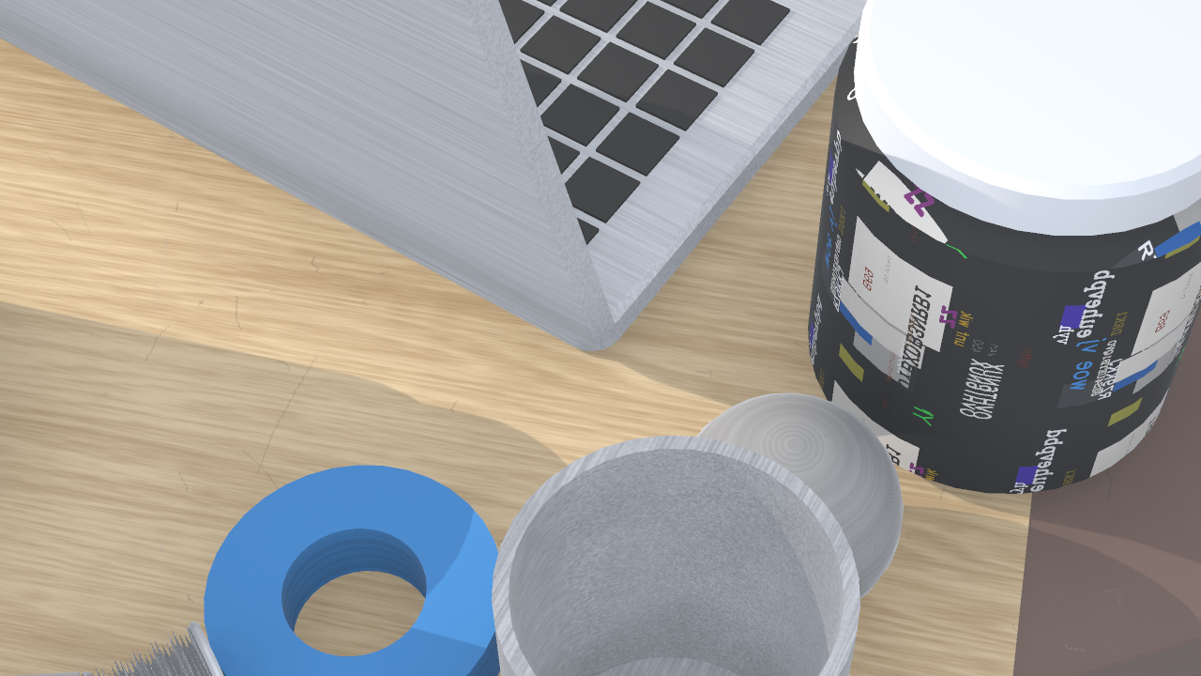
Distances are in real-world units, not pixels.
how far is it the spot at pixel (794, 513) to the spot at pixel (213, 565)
Roughly 5.6 in
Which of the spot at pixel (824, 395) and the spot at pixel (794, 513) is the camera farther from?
The spot at pixel (824, 395)
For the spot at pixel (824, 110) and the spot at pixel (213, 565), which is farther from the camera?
The spot at pixel (824, 110)
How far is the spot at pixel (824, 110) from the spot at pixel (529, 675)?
Roughly 9.6 in
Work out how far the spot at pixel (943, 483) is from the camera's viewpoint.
Roughly 18.2 in
